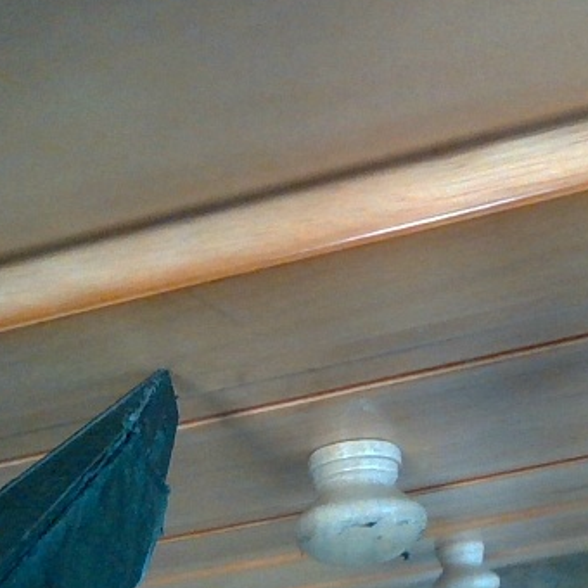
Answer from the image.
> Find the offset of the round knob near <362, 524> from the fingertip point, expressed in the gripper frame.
1.3 cm left, then 3.7 cm down, then 0.4 cm forward
